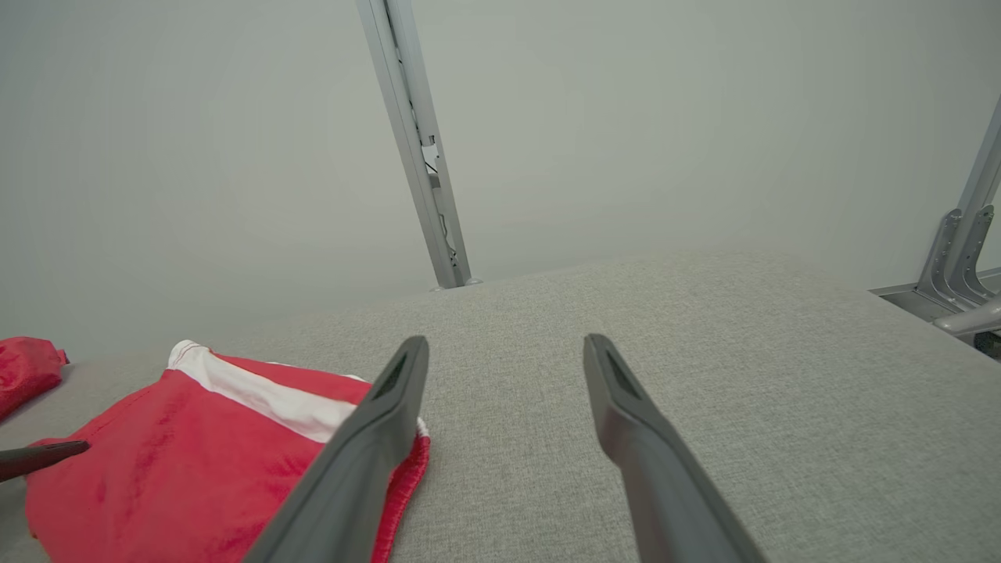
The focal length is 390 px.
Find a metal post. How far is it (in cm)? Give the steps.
Location: (414, 141)
Edge pixels: (398, 146), (439, 135)
Apparent size = sqrt((439 - 398)**2 + (146 - 135)**2) = 42 px
Actual size ~ 6.7 cm
Depth = focal length * actual size / apparent size = 390 * 6.7 / 42 = 62.2 cm
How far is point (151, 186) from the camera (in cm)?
61.5
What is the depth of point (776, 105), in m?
0.603
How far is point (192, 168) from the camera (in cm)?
60.6
